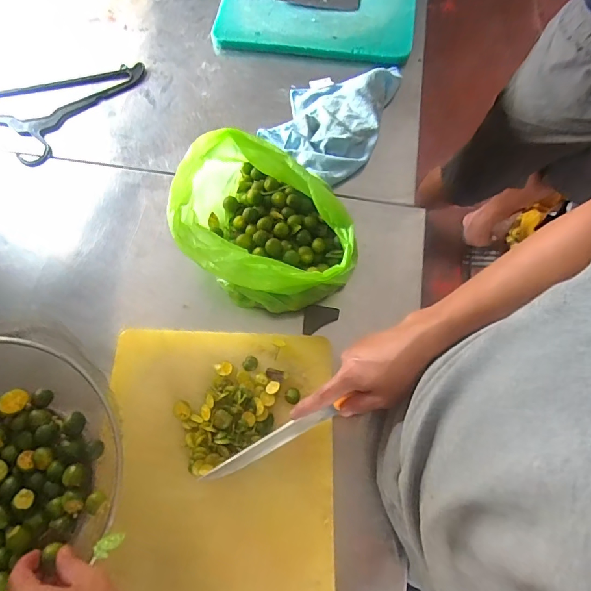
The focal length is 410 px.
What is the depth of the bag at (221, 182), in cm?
59.3
